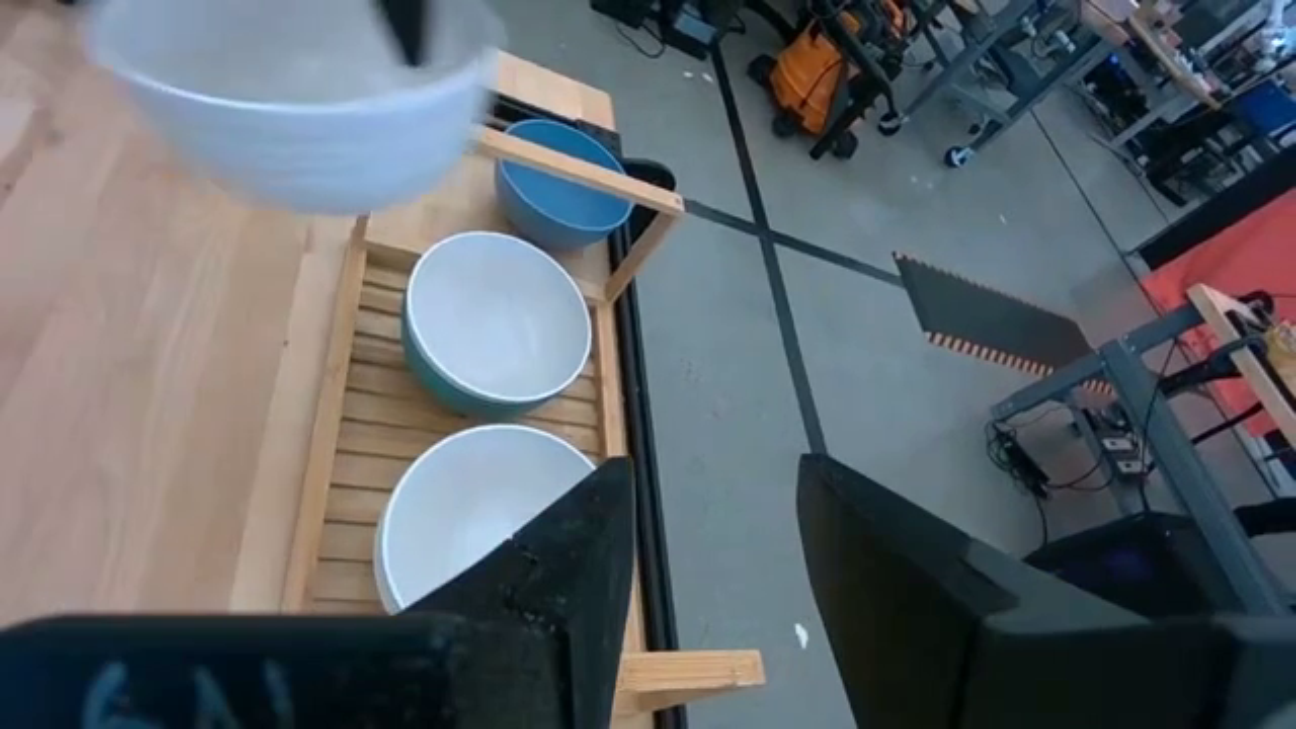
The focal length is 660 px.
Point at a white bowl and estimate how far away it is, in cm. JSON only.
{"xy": [497, 472], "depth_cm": 46.9}
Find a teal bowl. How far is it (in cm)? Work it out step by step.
Position in the image: (493, 312)
Edge pixels: (401, 325), (588, 325)
Apparent size = 588 - 401 = 187 px
Real size ~ 15.0 cm
Distance = focal length * real size / apparent size = 660 * 15.0 / 187 = 52.9 cm
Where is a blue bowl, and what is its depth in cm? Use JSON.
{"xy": [551, 223], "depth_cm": 63.9}
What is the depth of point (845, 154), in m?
3.15
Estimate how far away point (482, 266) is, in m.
0.55
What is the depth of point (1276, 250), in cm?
353.9
